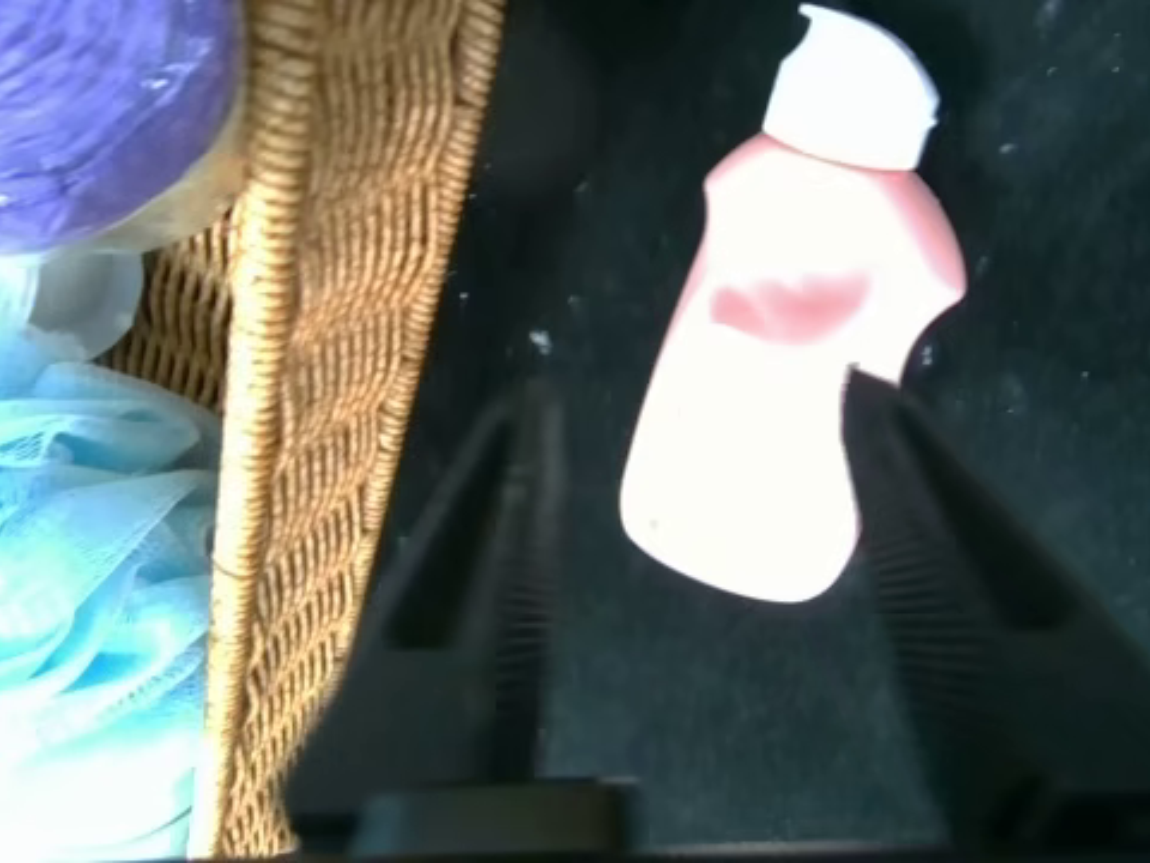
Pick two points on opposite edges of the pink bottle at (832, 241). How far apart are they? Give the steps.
Physical span ~ 11.2 cm
Edge pixels: (689, 576), (912, 54)
Apparent span = sqrt((912 - 689)**2 + (576 - 54)**2) = 568 px
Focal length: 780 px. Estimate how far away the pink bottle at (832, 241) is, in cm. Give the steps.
Distance = focal length * physical span / apparent span = 780 * 11.2 / 568 = 15.4 cm
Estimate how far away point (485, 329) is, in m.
0.198
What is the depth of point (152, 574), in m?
0.180
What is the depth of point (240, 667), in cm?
18.9
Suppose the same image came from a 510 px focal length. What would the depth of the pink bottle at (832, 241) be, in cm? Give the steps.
Distance = focal length * physical span / apparent span = 510 * 11.2 / 568 = 10.1 cm
